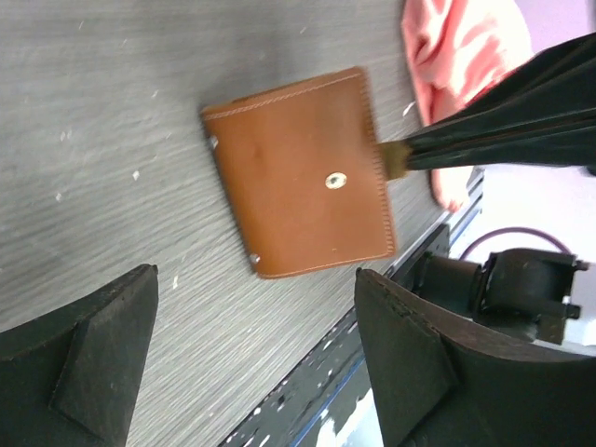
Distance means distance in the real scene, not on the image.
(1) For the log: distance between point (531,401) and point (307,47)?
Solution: Looks like 24.6 centimetres.
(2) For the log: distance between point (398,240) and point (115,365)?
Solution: Looks like 36.8 centimetres.
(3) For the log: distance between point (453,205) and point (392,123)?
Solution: Looks like 18.3 centimetres.
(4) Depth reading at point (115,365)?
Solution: Point (115,365) sits about 10.2 centimetres away.
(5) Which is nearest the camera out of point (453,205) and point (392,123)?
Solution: Pretty sure it's point (392,123).
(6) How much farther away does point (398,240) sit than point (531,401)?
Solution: That's about 38.0 centimetres.
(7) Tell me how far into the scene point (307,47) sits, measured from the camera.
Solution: Maybe 25.9 centimetres.
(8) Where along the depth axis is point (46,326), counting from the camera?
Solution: Estimated at 8.3 centimetres.
